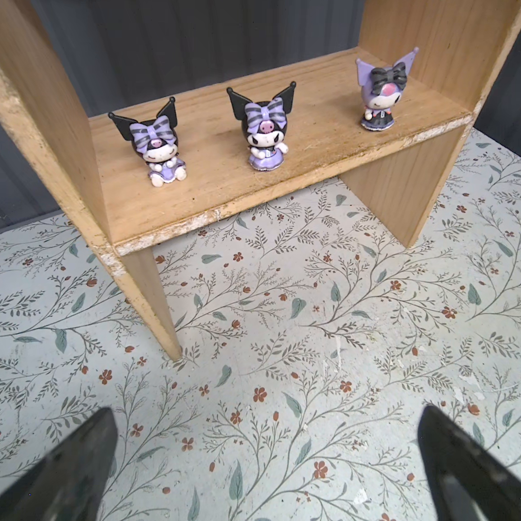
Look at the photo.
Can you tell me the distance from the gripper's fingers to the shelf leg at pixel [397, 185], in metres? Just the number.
0.439
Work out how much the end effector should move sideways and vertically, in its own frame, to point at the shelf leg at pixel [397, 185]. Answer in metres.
right: 0.203, down: 0.036
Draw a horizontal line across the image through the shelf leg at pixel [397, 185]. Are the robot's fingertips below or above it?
below
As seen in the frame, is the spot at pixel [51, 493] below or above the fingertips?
below
